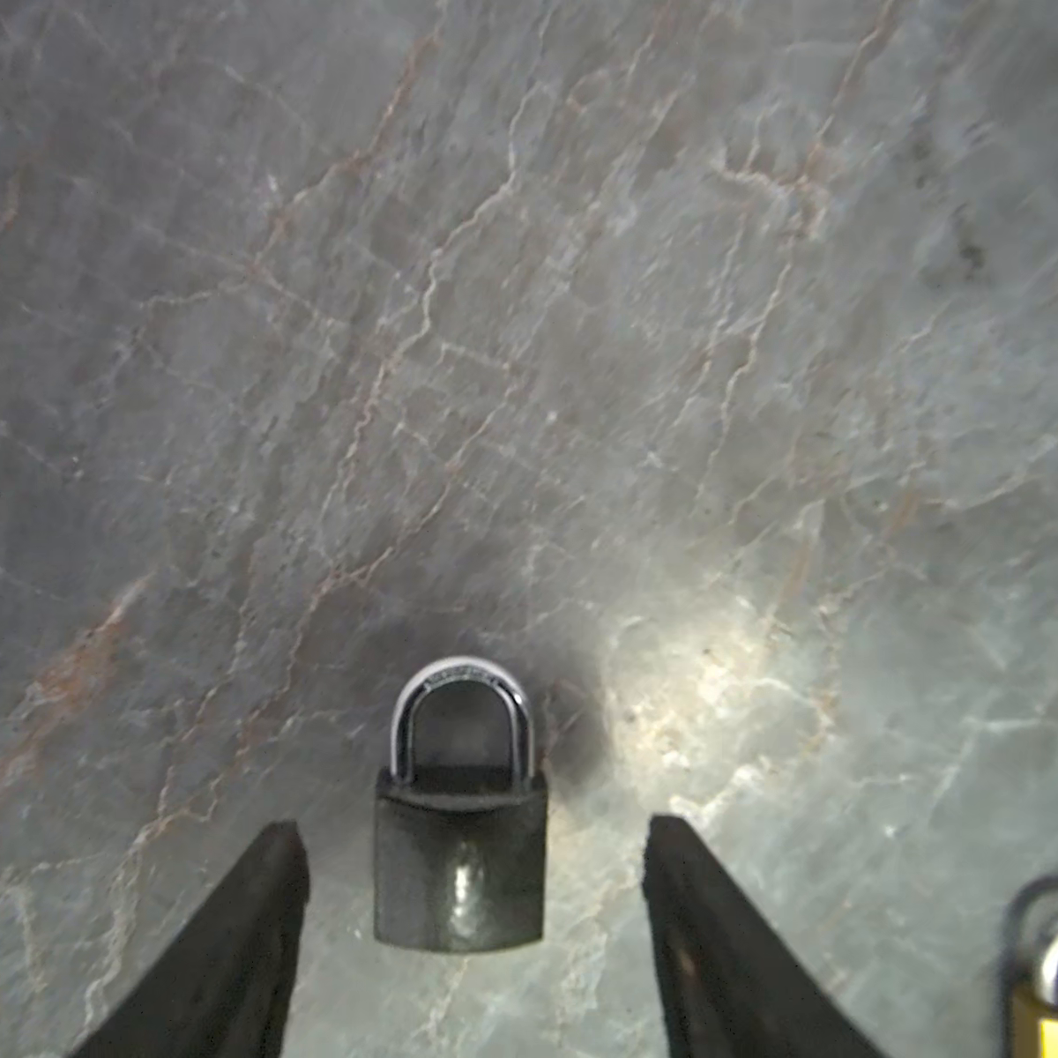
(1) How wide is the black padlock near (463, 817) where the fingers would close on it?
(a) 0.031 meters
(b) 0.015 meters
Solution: (a) 0.031 meters
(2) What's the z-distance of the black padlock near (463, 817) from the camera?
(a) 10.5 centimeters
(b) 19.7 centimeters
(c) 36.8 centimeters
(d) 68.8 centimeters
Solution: (a) 10.5 centimeters
